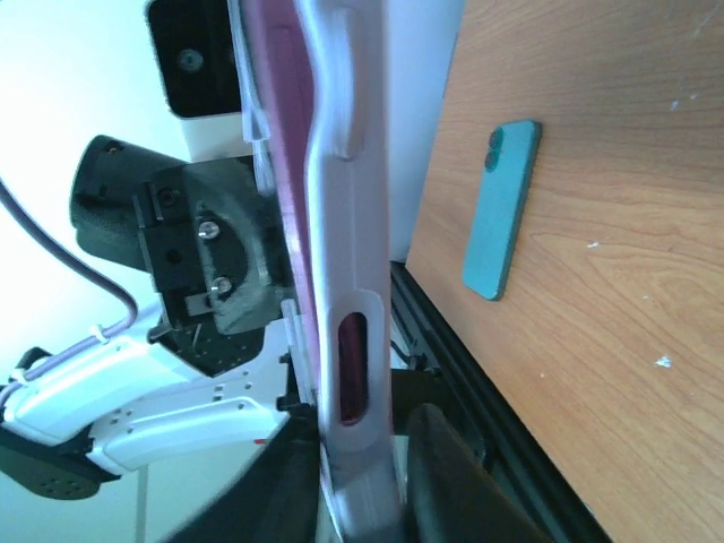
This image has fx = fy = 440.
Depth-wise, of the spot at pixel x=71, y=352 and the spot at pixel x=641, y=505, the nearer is the spot at pixel x=641, y=505.
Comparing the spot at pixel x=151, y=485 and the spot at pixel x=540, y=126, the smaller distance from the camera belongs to the spot at pixel x=540, y=126.
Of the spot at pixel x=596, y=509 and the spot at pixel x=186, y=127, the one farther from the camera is the spot at pixel x=596, y=509.
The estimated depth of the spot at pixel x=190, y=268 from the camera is 18 centimetres.
